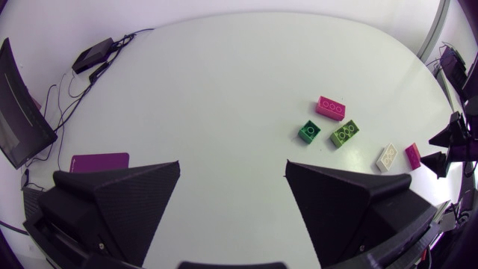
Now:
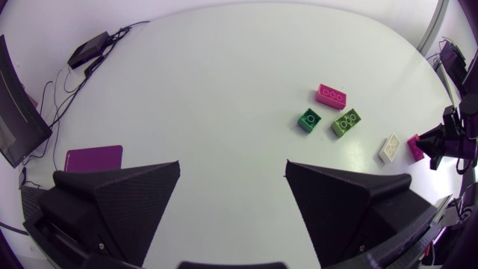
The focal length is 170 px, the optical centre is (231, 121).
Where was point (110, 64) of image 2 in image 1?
[115, 70]
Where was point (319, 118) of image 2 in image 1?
[318, 129]
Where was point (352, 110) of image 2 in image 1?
[351, 121]
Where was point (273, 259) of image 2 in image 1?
[273, 260]
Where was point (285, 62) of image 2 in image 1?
[287, 74]
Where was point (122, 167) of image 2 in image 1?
hidden
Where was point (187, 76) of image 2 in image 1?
[192, 86]
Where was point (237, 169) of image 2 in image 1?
[240, 178]
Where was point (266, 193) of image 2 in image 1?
[267, 200]
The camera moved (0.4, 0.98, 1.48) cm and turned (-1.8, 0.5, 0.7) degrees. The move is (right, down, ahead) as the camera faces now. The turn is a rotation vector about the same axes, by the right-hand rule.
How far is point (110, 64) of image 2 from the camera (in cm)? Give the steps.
Match in image 1: (115, 70)
Lens distortion: too large to triangulate
Estimated depth ~ 46.4 cm
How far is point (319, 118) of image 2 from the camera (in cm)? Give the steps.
Match in image 1: (318, 129)
Lens distortion: too large to triangulate
Estimated depth ~ 27.6 cm
